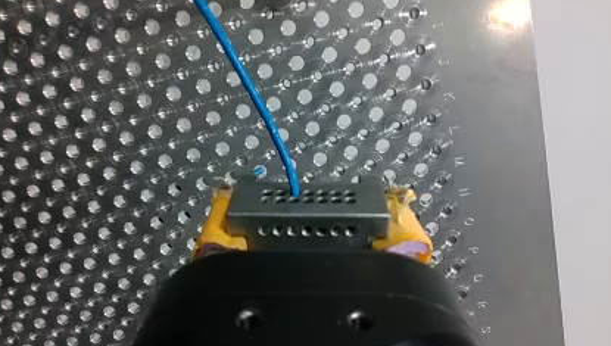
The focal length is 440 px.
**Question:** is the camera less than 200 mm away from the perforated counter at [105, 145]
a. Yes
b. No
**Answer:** b

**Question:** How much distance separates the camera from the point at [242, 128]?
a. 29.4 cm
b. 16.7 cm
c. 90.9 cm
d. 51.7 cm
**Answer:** a

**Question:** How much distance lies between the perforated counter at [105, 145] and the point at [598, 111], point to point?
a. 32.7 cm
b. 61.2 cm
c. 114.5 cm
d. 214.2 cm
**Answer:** a

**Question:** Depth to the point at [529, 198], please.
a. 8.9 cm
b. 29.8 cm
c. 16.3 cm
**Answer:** b

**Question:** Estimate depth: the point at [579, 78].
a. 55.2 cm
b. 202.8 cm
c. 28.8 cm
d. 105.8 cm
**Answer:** c

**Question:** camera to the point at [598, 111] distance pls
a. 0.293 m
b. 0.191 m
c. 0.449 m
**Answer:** a

